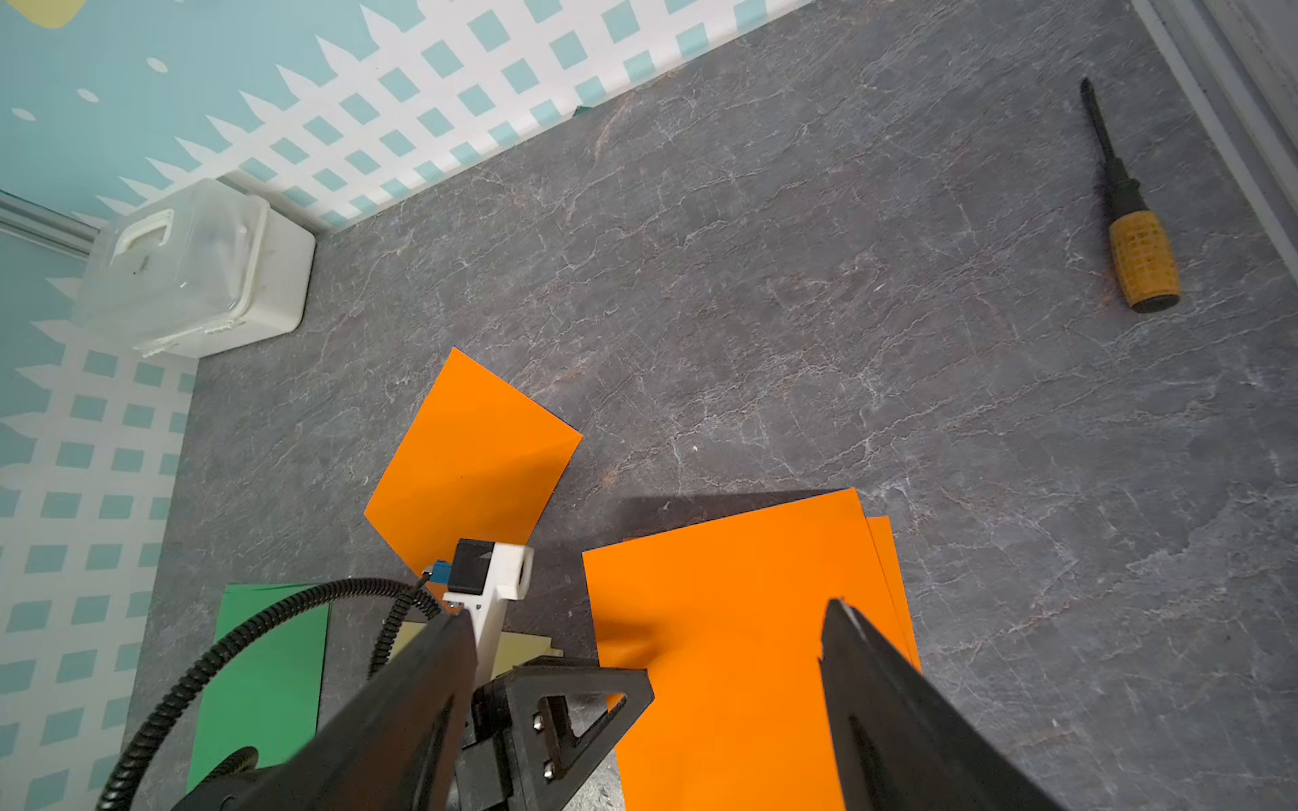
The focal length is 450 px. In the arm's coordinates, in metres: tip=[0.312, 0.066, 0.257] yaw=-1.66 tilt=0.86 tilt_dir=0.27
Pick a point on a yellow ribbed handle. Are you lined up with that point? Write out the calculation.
Yellow ribbed handle: at (1142, 249)
Spot straight below the gripper: (772, 590)
Offset right in the picture: about 0.226 m
Offset up in the picture: about 0.179 m
Picture right, in the arm's axes = (cos(yaw), sin(yaw)) = (cos(-1.66), sin(-1.66)) = (-0.089, -0.996)
Picture up, in the arm's axes = (-sin(yaw), cos(yaw)) = (0.996, -0.089)
Move = offset right * picture right + offset up * picture up = 0.226 * (-0.089, -0.996) + 0.179 * (0.996, -0.089) = (0.158, -0.241) m
Target = tip + move = (0.312, 0.066) + (0.158, -0.241) = (0.470, -0.175) m
Length of the move = sqrt(0.158^2 + (-0.241)^2) = 0.288 m
Lined up (within 0.02 m)? 0.288 >= 0.02, so no
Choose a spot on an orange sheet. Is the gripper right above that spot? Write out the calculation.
Orange sheet: at (470, 477)
Spot straight below the gripper: (772, 590)
Offset right in the picture: about -0.278 m
Offset up in the picture: about 0.086 m
Picture right, in the arm's axes = (cos(yaw), sin(yaw)) = (cos(-1.66), sin(-1.66)) = (-0.089, -0.996)
Picture up, in the arm's axes = (-sin(yaw), cos(yaw)) = (0.996, -0.089)
Move = offset right * picture right + offset up * picture up = -0.278 * (-0.089, -0.996) + 0.086 * (0.996, -0.089) = (0.110, 0.269) m
Target = tip + move = (0.312, 0.066) + (0.110, 0.269) = (0.422, 0.335) m
Length of the move = sqrt(0.110^2 + 0.269^2) = 0.291 m
Lined up (within 0.02 m)? 0.291 >= 0.02, so no
